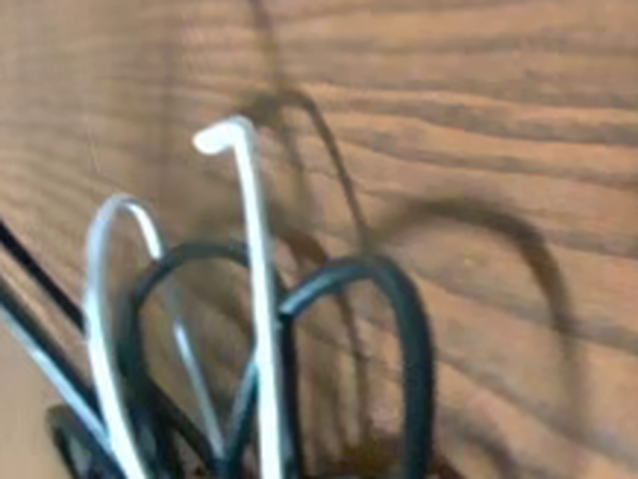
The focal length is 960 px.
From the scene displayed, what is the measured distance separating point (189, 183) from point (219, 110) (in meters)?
0.031

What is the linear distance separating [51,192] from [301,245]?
236mm

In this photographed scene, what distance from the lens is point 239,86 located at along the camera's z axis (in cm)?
23.0

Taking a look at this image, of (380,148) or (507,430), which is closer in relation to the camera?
(507,430)

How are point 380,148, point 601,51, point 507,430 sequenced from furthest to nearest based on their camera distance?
1. point 380,148
2. point 507,430
3. point 601,51

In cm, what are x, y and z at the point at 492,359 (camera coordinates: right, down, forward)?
(2.7, 1.9, 14.6)

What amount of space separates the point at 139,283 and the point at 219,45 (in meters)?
0.079

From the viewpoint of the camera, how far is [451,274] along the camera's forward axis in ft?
0.509

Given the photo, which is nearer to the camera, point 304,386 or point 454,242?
point 454,242

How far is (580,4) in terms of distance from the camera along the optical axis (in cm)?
12.4

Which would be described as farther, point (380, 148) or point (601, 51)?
point (380, 148)

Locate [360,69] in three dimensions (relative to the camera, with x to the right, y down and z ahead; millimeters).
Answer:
(8, -31, 179)

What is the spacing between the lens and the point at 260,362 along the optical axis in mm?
205

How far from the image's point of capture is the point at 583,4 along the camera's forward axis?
124 mm

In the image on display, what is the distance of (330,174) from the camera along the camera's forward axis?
19.1 centimetres

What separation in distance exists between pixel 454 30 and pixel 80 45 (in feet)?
0.766

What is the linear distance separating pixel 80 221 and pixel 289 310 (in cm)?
20.1

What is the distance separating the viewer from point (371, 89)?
17.5cm

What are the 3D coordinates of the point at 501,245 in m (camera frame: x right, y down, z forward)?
(0.028, 0.001, 0.142)

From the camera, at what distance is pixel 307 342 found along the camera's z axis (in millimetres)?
206

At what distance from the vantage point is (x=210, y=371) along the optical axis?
0.261 meters

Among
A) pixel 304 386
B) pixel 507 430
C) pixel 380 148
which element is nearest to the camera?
pixel 507 430

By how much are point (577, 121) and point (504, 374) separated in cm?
4.1
